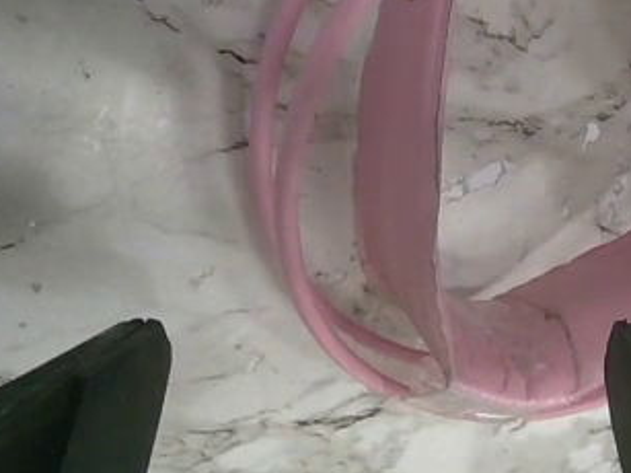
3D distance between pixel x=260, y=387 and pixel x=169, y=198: 6.7 cm
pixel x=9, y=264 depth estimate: 17.7 cm
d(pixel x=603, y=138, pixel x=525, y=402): 9.0 cm
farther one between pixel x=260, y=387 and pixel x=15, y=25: Pixel x=260, y=387
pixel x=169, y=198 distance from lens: 18.8 cm
